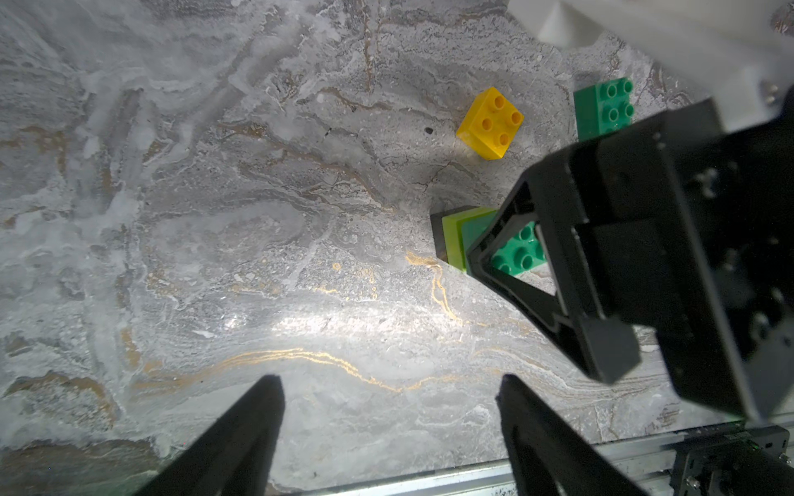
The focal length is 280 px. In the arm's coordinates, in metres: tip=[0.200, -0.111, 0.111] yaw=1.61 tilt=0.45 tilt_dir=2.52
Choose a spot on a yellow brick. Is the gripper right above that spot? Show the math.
Yellow brick: pixel (492, 122)
Spot straight below the gripper: (350, 296)
Error right in the image ≈ 0.091 m
Error up in the image ≈ 0.109 m
Image right, in the arm's axes = (cos(yaw), sin(yaw)) = (cos(1.61), sin(1.61)) = (-0.039, 0.999)
Image up, in the arm's axes = (-sin(yaw), cos(yaw)) = (-0.999, -0.039)
Move = error right × image right + error up × image up = 0.091 × (-0.039, 0.999) + 0.109 × (-0.999, -0.039) = (-0.112, 0.087) m
New position = tip + move = (0.200, -0.111) + (-0.112, 0.087) = (0.088, -0.024) m
Distance to move = √((-0.112)² + 0.087²) = 0.142 m
Lined up (within 0.02 m)? 0.142 ≥ 0.02, so no
